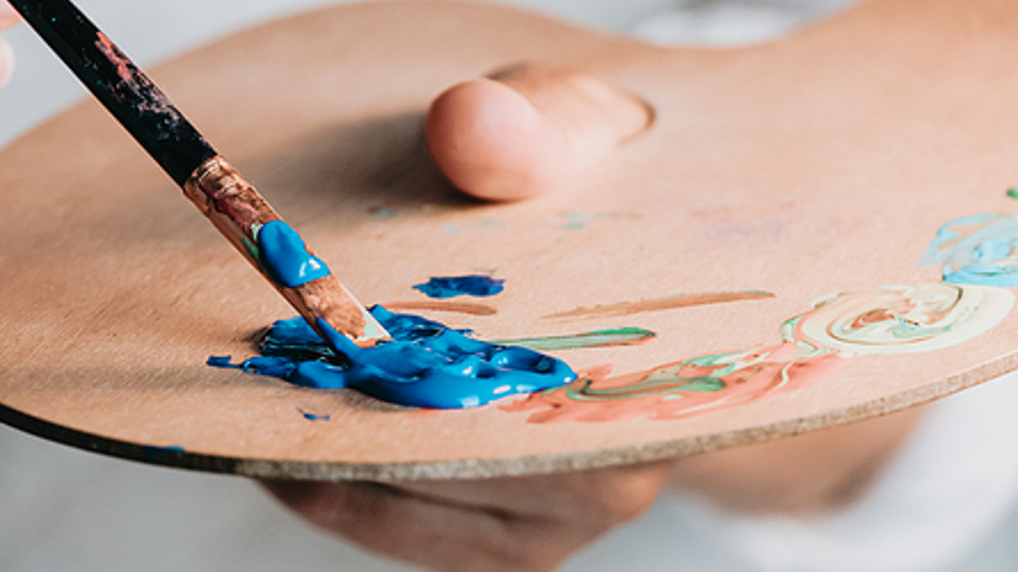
Query: How long is it, the blue paint smear near [406, 364]? (Unit: cm)
Result: 6.7 centimeters.
